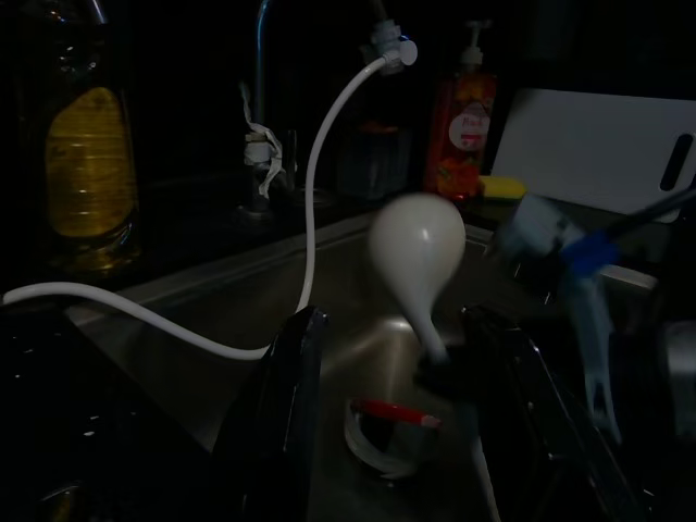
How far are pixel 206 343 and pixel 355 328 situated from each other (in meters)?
0.297

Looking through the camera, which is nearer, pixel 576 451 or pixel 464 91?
pixel 576 451

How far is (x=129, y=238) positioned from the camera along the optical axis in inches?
17.41

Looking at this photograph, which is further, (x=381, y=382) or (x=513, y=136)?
(x=513, y=136)

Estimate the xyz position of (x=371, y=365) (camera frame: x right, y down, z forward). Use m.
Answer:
(0.032, 0.163, 0.675)

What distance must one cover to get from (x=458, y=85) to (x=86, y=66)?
516mm

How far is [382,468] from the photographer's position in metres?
0.469

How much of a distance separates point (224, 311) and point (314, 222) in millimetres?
183

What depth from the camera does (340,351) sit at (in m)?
0.663

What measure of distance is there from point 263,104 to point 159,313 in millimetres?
264

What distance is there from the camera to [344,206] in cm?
67.6

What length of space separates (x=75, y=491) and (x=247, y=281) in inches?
12.63

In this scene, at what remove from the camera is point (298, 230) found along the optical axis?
58.0 cm

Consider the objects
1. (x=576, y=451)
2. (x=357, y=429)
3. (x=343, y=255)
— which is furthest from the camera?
(x=343, y=255)

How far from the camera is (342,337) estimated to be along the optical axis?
2.198 ft

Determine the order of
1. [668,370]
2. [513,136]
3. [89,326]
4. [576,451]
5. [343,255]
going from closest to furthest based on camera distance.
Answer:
1. [576,451]
2. [668,370]
3. [89,326]
4. [343,255]
5. [513,136]

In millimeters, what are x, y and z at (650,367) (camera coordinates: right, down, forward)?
(145, 52, 211)

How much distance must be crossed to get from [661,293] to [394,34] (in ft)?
1.432

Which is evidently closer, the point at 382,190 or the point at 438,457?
the point at 438,457

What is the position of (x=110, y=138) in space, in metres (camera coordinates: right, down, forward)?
(-0.219, -0.110, 0.402)

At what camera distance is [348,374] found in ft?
2.123

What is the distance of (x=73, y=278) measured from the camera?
1.311 feet

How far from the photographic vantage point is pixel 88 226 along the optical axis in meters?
0.413
